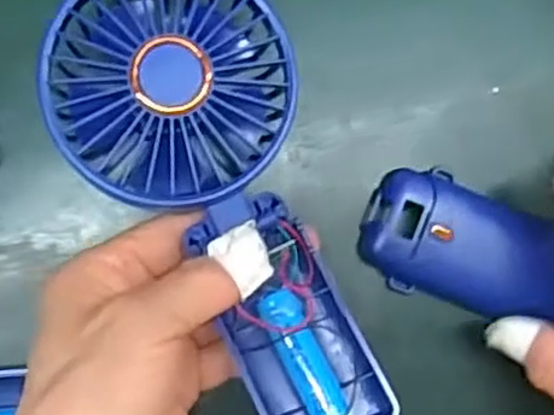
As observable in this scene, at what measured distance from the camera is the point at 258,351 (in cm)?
27.2

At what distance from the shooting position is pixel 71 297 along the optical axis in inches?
9.65

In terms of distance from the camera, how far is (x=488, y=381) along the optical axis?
0.32 meters

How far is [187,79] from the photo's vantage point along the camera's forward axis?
0.26m

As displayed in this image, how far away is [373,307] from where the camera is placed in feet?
1.04

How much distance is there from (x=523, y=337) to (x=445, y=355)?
0.04 metres

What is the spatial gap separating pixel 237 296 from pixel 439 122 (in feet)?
0.40

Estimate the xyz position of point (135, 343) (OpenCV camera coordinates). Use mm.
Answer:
(-41, 40, 225)

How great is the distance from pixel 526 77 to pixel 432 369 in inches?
5.01

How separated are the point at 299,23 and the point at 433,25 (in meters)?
0.05

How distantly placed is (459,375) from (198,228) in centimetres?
12.8

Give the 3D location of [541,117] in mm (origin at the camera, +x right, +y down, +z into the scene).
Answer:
(111, -38, 328)

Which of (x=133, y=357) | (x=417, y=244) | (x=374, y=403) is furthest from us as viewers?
(x=417, y=244)

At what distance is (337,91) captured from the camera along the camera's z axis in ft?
1.03

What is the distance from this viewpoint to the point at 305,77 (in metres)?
0.31

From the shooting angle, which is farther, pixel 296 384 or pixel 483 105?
pixel 483 105

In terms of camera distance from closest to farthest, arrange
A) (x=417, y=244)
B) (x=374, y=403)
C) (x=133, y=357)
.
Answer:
(x=133, y=357), (x=374, y=403), (x=417, y=244)

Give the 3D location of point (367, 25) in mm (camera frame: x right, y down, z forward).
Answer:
(37, -74, 315)

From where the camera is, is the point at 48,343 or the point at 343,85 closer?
the point at 48,343

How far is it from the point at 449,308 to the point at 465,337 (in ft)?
0.05

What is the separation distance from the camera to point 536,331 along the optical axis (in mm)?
279

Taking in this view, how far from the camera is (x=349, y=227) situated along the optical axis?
1.029 feet

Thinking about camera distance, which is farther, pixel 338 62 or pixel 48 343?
pixel 338 62
